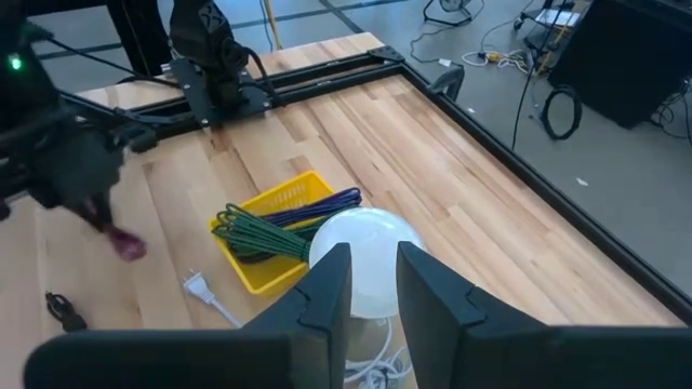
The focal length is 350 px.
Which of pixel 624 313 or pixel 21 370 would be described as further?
pixel 624 313

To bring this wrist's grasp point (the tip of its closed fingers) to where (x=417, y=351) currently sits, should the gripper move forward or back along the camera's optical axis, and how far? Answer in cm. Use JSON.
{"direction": "back", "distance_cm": 2.3}

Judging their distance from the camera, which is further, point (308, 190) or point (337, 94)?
point (337, 94)

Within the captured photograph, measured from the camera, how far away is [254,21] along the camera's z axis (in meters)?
2.773

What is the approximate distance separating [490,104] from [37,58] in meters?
2.336

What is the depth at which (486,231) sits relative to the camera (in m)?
0.503

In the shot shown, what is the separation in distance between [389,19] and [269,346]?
3.276 metres

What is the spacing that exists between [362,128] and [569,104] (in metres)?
2.219

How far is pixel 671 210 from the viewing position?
5.812ft

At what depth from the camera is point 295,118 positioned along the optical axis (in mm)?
630

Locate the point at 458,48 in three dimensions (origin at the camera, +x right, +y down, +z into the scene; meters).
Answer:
(0.891, -1.150, 2.713)

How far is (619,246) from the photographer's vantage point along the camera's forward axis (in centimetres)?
48.6

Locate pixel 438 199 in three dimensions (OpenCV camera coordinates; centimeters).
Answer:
(14.3, 0.5, 53.5)

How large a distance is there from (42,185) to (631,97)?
278.1cm

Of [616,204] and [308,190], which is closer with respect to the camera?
[308,190]

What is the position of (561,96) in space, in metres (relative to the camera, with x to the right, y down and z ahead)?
(1.432, -0.655, 2.293)

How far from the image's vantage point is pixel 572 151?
200.8 cm

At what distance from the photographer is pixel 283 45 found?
2.511 metres

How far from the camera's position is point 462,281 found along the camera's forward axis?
3.06 inches

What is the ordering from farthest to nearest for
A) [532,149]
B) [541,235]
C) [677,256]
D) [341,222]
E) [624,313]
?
[532,149], [677,256], [541,235], [624,313], [341,222]

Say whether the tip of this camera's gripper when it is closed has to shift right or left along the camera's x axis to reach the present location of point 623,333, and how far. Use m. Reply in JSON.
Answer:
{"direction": "right", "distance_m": 0.019}

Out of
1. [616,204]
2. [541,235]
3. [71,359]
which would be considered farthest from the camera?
[616,204]

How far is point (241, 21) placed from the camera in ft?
9.044

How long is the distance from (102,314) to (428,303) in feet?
1.425

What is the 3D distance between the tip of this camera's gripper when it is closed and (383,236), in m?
0.174

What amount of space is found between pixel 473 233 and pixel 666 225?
1.847 meters

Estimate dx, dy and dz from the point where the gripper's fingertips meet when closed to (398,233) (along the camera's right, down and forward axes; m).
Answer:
(0.033, 0.012, 0.175)
